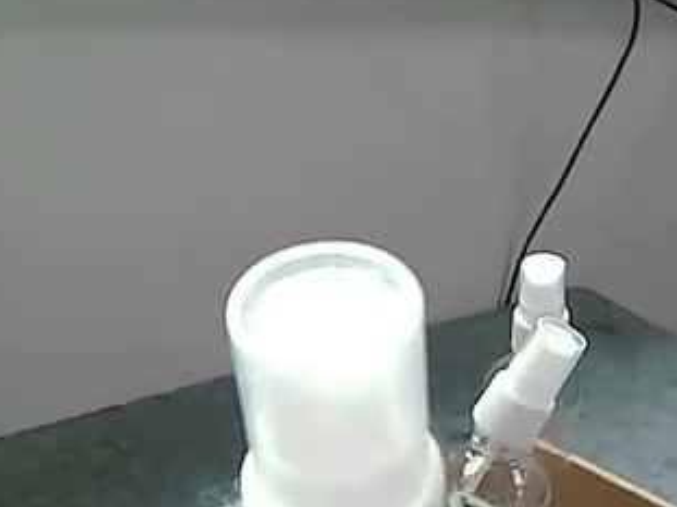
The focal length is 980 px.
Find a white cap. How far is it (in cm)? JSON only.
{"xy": [512, 412], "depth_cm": 41.1}
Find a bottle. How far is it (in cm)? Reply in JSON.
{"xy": [497, 466], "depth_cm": 42.2}
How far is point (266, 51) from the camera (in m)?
0.62
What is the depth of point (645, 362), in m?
0.80
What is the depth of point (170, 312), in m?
0.65
